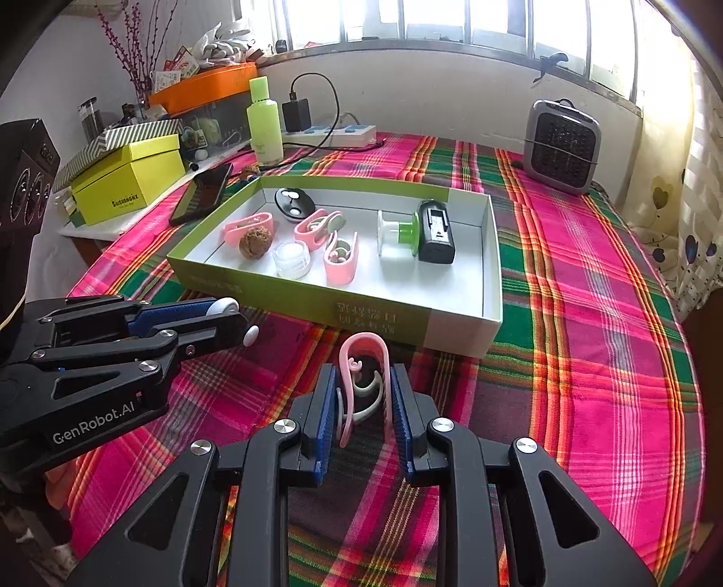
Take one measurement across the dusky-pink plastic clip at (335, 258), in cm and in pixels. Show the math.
Actual span ≈ 2.4 cm
Edges: (323, 258), (358, 258)
Apparent span = 358 - 323 = 35 px
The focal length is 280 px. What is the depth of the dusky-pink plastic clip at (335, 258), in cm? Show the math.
Distance from the camera = focal length · actual span / apparent span = 280 · 2.4 / 35 = 19.2 cm
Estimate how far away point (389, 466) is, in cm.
11.7
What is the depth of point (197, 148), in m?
0.523
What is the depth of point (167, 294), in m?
0.210
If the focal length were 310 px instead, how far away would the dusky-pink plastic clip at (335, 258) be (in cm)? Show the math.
Distance from the camera = focal length · actual span / apparent span = 310 · 2.4 / 35 = 21.3 cm
